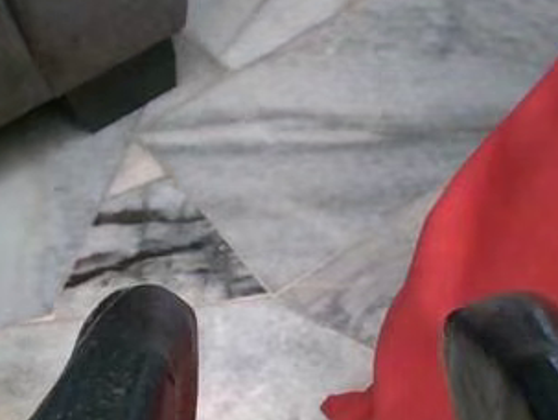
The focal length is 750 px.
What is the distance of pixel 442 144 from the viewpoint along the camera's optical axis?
31.02 inches

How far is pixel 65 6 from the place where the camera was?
73.5 centimetres

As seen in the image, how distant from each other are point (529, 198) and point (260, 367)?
1.137 ft

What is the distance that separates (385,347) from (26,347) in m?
0.401

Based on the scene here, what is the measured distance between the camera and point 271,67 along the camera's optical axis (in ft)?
2.956

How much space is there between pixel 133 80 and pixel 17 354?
1.097ft

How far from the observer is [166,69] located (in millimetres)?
872

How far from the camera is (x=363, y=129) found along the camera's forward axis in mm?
817

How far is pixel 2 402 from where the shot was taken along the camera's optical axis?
674mm

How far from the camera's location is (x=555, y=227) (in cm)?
36.2

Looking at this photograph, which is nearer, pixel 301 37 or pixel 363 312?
pixel 363 312

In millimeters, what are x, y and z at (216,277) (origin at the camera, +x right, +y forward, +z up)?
(-62, 726, -66)

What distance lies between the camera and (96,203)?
807mm

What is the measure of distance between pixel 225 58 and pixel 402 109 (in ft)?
0.764

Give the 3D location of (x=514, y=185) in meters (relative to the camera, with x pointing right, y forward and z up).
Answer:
(0.123, 0.392, 0.013)

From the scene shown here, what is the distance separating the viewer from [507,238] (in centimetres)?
38.7

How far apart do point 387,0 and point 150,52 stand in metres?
0.305

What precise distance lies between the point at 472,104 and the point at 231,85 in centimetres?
27.7

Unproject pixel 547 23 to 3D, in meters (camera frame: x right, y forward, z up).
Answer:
(0.308, 0.877, 0.213)

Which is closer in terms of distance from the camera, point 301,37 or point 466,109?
point 466,109

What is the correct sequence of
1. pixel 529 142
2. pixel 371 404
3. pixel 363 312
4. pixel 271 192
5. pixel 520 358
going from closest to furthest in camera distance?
pixel 520 358, pixel 529 142, pixel 371 404, pixel 363 312, pixel 271 192

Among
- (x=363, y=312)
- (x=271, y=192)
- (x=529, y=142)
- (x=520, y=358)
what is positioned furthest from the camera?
(x=271, y=192)

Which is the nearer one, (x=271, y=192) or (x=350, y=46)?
(x=271, y=192)
